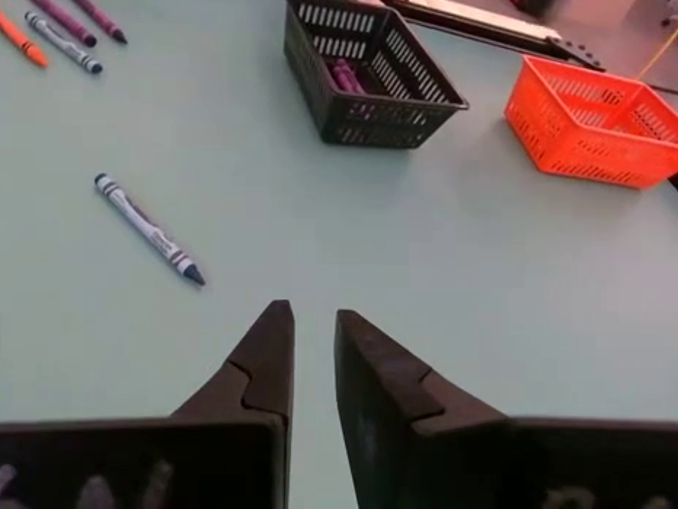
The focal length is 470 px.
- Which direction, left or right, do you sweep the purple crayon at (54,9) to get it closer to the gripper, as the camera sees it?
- Right.
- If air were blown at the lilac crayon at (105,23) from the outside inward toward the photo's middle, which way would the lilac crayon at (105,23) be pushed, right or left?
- Right.
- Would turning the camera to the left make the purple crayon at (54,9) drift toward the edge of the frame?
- No.
